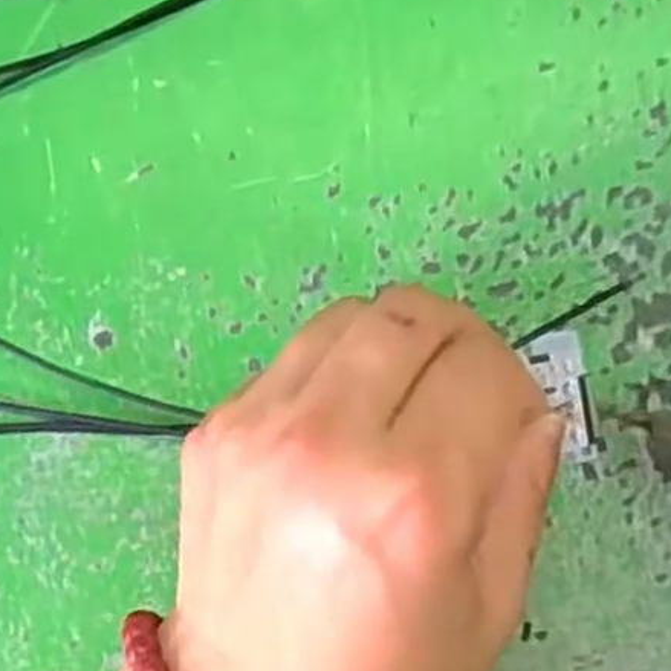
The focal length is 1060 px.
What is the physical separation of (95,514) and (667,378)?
0.15 metres

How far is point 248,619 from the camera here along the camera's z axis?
0.22m

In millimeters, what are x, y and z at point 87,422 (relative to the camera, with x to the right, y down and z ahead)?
(-65, 23, 272)

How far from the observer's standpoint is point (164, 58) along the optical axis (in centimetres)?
27.8

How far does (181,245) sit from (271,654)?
111 mm

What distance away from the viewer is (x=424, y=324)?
0.23m

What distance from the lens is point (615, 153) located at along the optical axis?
0.28 meters

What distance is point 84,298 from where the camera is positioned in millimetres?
274

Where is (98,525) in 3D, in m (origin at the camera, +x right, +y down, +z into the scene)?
(-0.062, 0.050, 0.271)

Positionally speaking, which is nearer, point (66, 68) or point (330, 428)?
point (330, 428)

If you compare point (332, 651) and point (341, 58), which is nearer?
point (332, 651)

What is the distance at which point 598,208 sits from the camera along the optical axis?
274mm

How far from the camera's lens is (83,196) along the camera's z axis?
0.906ft

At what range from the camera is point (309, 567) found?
0.688ft

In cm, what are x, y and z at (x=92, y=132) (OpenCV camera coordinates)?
(-6.4, -5.4, 27.7)

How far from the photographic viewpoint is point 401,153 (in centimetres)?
27.5

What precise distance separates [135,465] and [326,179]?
0.09 m

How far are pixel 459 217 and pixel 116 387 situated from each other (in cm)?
9.7

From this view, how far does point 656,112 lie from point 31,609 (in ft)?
0.66

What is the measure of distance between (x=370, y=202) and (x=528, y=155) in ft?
0.13

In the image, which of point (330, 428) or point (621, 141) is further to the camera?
point (621, 141)
